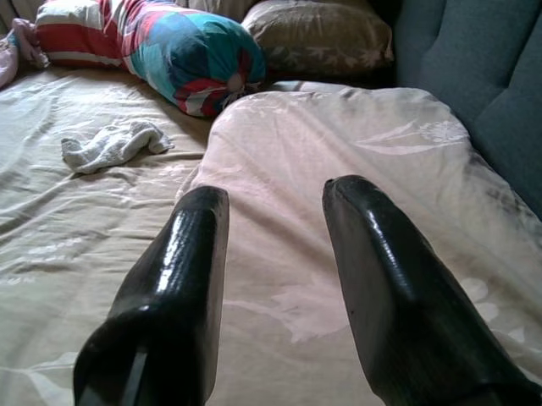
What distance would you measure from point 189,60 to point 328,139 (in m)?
0.36

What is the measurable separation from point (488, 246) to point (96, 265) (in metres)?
0.42

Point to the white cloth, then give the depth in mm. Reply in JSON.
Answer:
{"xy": [115, 145], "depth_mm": 632}

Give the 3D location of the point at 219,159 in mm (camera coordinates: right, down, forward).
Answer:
(-62, -48, 415)

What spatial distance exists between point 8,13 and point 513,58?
176.5 centimetres

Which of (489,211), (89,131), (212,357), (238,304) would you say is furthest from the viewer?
(89,131)

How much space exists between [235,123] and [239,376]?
0.38 metres

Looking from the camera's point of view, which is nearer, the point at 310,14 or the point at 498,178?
the point at 498,178

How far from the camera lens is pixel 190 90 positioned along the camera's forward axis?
0.67 metres

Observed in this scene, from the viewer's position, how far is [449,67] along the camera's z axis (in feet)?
1.68

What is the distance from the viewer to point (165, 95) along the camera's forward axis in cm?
74.0

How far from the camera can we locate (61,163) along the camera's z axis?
2.067ft

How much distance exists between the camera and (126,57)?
86.0 centimetres

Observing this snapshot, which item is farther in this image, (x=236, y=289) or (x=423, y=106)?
(x=423, y=106)

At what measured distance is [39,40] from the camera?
101.3 cm

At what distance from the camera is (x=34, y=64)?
101.8 centimetres

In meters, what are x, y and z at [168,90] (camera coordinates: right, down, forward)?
(-0.215, -0.228, 0.711)

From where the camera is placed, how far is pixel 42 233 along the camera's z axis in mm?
480
